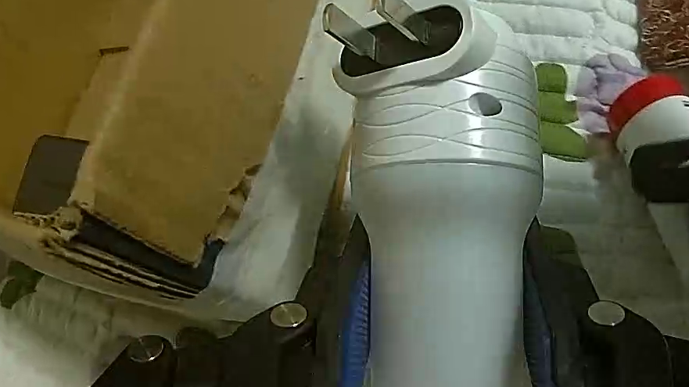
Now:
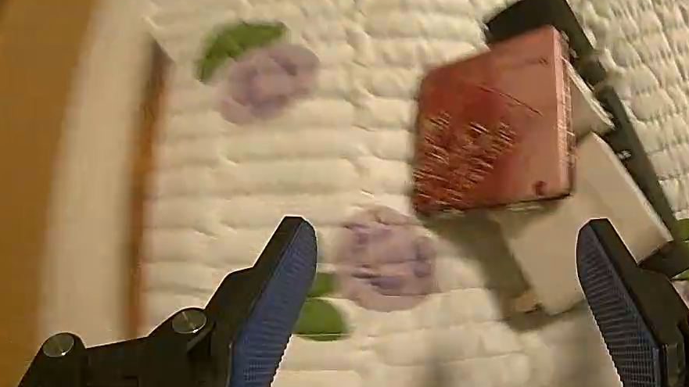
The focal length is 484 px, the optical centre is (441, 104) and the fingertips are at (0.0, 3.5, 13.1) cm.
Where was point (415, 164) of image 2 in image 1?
[641, 26]
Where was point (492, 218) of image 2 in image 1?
out of view
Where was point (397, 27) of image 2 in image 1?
out of view
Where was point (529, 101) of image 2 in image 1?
out of view
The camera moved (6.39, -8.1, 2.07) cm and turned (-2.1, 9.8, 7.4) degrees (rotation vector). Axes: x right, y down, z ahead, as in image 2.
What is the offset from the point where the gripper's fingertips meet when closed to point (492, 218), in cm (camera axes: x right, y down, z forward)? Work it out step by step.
In image 1: out of view, so can't triangulate
Depth by eye ≈ 18.0 cm
Right of the camera ≈ 1.9 cm
Down from the camera ≈ 4.4 cm
From the fingertips = (right, down, depth) − fingertips = (1.9, 4.4, 18.0) − (0.0, 3.5, 13.1) = (1.9, 0.9, 4.9) cm
Between the fingers? no
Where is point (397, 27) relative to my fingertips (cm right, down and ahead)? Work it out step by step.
In image 1: out of view, so can't triangulate
Depth by eye ≈ 22.9 cm
Right of the camera = (x − centre x) × depth ÷ focal length = (397 − 441) × 22.9 ÷ 484 = -2.1 cm
Down from the camera = (y − centre y) × depth ÷ focal length = (27 − 104) × 22.9 ÷ 484 = -3.6 cm
From the fingertips = (right, down, depth) − fingertips = (-2.1, -3.6, 22.9) − (0.0, 3.5, 13.1) = (-2.1, -7.1, 9.8) cm
Between the fingers? no
